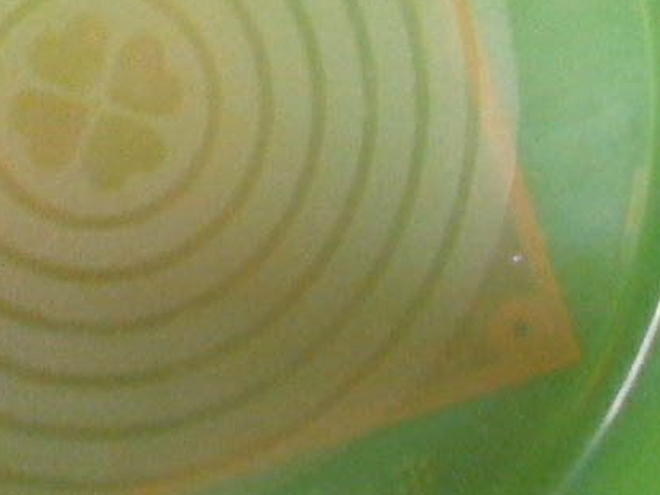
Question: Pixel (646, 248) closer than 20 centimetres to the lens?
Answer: yes

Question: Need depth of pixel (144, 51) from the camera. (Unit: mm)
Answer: 134 millimetres

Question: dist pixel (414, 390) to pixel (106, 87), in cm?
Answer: 5.8 centimetres

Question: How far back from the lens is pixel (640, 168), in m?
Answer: 0.130 metres

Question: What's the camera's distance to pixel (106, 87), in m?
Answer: 0.134 metres

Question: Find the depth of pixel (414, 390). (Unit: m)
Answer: 0.132 metres

